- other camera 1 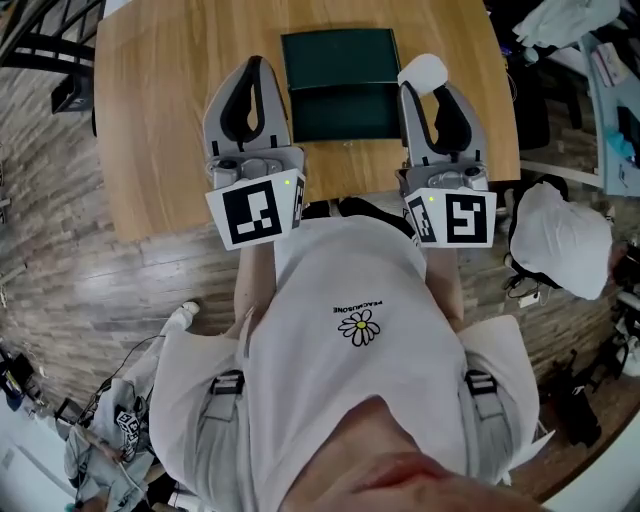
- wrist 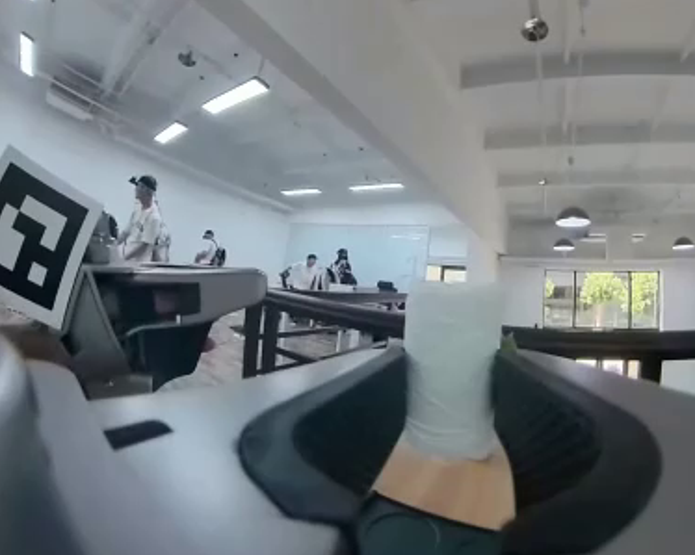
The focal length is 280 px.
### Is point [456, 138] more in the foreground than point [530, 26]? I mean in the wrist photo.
No

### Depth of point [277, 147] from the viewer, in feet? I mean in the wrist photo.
18.3 ft

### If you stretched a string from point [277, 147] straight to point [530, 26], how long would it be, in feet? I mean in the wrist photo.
17.5 ft

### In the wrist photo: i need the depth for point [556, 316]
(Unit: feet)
15.2 ft

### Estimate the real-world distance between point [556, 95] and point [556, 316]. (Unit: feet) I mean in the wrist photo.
14.1 ft

